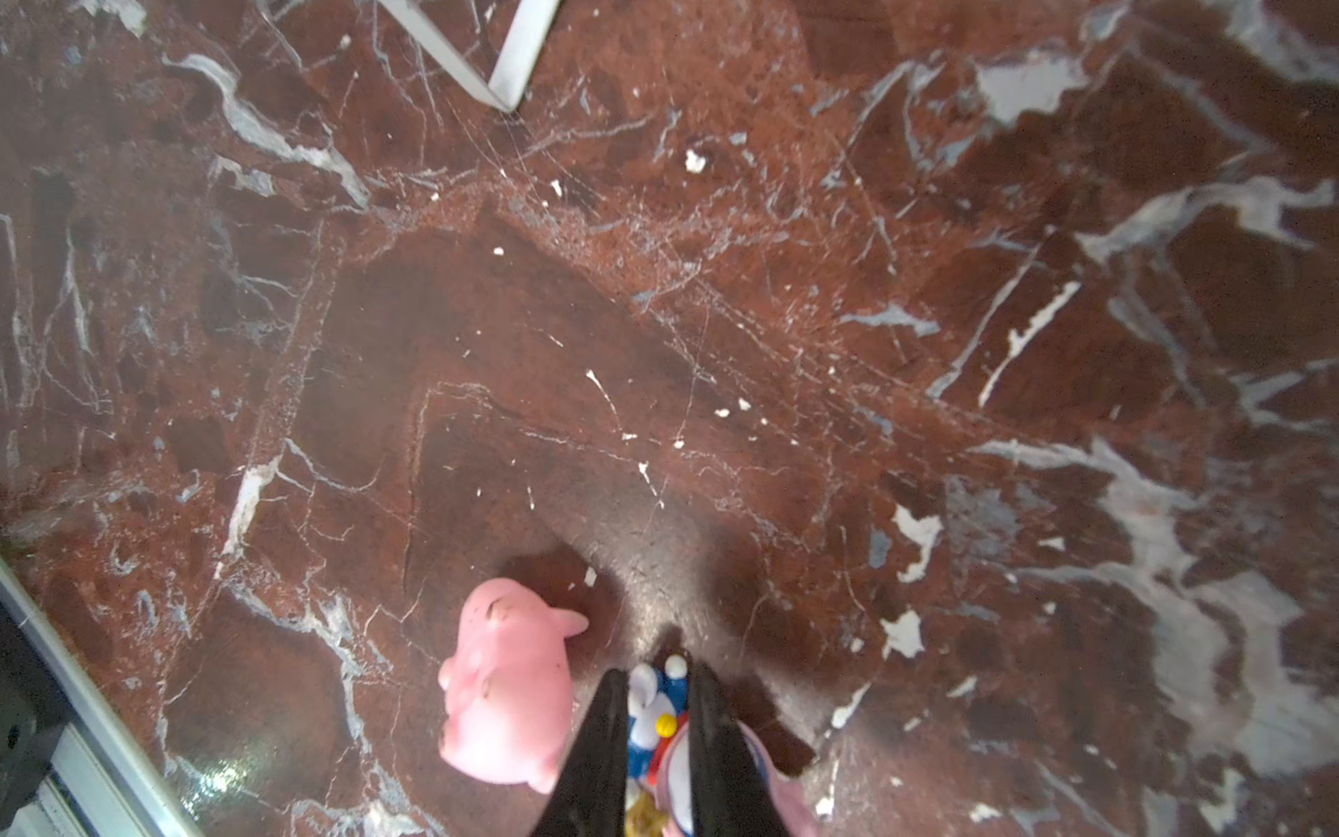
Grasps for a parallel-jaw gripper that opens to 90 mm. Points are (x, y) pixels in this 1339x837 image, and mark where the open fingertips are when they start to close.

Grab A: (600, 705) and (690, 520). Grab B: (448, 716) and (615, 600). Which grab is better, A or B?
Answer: B

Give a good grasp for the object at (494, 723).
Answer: [[474, 522], [600, 799]]

